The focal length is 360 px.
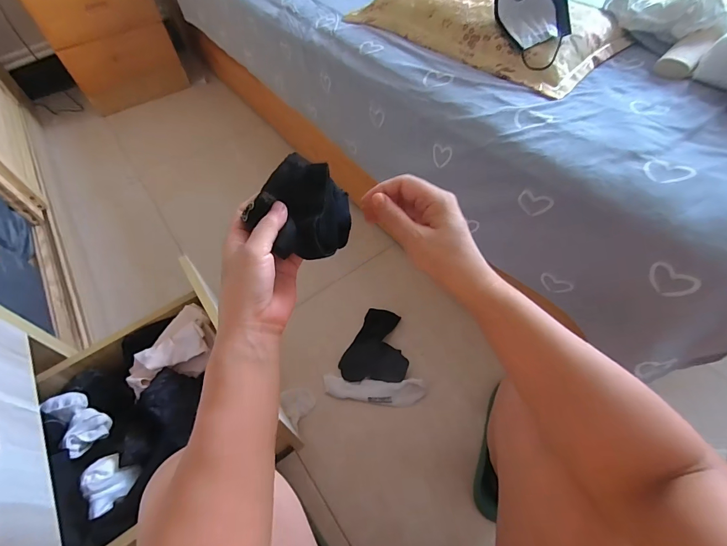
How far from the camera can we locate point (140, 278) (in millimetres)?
1231

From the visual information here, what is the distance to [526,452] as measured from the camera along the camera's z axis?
34.3cm

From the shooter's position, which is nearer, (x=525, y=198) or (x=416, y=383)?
(x=525, y=198)

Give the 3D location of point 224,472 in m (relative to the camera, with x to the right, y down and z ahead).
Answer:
(-0.103, 0.148, 0.267)

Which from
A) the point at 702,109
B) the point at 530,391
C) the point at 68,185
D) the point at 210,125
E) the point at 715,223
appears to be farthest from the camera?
the point at 210,125

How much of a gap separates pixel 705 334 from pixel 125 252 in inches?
55.96

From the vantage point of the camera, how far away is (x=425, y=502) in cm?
69.1

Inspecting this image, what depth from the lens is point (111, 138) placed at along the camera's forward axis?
58.82 inches

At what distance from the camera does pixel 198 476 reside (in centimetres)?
26.1

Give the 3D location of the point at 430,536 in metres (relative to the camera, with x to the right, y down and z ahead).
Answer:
(0.123, 0.484, 0.658)

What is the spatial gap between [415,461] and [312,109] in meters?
0.896

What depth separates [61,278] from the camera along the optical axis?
91.5 cm

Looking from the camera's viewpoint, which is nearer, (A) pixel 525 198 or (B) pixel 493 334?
(B) pixel 493 334

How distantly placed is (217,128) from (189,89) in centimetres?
40.0

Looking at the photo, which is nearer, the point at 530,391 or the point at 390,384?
the point at 530,391

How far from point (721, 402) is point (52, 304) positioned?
155.3cm

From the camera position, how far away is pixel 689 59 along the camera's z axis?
0.561m

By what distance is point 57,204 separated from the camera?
4.023 feet

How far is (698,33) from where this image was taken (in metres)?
0.596

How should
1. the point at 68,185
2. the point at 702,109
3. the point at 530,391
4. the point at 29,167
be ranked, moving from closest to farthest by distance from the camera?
the point at 530,391 → the point at 702,109 → the point at 29,167 → the point at 68,185

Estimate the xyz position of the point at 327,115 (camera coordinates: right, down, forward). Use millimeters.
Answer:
(-93, -405, 921)

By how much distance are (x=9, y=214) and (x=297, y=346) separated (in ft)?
2.767

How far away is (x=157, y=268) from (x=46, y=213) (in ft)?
1.113
